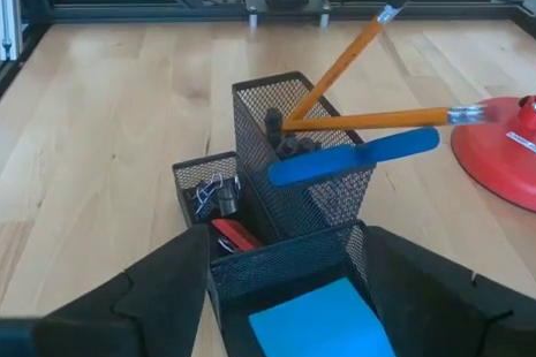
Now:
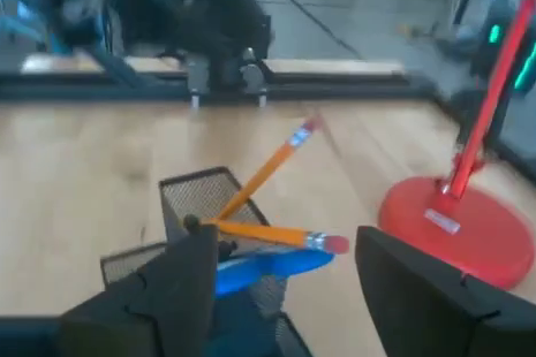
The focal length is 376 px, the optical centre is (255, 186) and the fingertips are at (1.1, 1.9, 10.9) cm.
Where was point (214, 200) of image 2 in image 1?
[287, 102]
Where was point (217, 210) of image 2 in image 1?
[290, 111]
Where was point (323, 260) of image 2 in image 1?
[428, 145]
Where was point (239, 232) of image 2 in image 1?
[323, 125]
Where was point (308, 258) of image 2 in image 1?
[414, 141]
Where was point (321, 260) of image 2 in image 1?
[426, 144]
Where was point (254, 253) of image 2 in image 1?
[344, 143]
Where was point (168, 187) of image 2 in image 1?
[242, 90]
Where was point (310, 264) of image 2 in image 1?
[413, 148]
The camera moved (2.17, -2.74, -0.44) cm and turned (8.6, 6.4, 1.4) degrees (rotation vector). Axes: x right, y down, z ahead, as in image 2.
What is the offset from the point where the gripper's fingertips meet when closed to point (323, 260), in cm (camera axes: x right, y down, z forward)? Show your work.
Match in image 1: (428, 145)
Lens distortion: small
With the camera's turn undone = (428, 145) rotated by (-8.6, -6.4, -1.4) degrees = (378, 199)
Parallax in y = 199 − 260 = -61 px
Pixels from centre = 199 − 186 = 13 px
Depth = (focal length × move down − pixels from centre × move ahead) ÷ parallax = (376 × (-2.74) − 13 × (-0.44)) ÷ (-61) = (-1030.24 − (-5.72)) ÷ (-61) = -1024.52 ÷ (-61) = 16.8 cm
Right of the camera = (x − centre x) × depth ÷ focal length = (323 − 255) × 16.8 ÷ 376 = 3.0 cm
Down from the camera = (y − centre y) × depth ÷ focal length = (260 − 186) × 16.8 ÷ 376 = 3.3 cm
From the fingertips = (right, down, depth) − fingertips = (3.0, 3.3, 16.8) − (1.1, 1.9, 10.9) = (1.9, 1.4, 5.9) cm
Between the fingers? no
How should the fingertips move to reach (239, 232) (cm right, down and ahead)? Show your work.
Match in image 1: (323, 125)
Lens distortion: small
With the camera's turn undone = (323, 125) rotated by (-8.6, -6.4, -1.4) degrees = (279, 181)
Parallax in y = 181 − 232 = -51 px
Pixels from centre = 181 − 186 = -5 px
Depth = (focal length × move down − pixels from centre × move ahead) ÷ parallax = (376 × (-2.74) − (-5) × (-0.44)) ÷ (-51) = (-1030.24 − 2.2) ÷ (-51) = -1032.44 ÷ (-51) = 20.2 cm
Right of the camera = (x − centre x) × depth ÷ focal length = (239 − 255) × 20.2 ÷ 376 = -0.9 cm
Down from the camera = (y − centre y) × depth ÷ focal length = (232 − 186) × 20.2 ÷ 376 = 2.5 cm
From the fingertips = (right, down, depth) − fingertips = (-0.9, 2.5, 20.2) − (1.1, 1.9, 10.9) = (-2.0, 0.6, 9.3) cm
Between the fingers? no
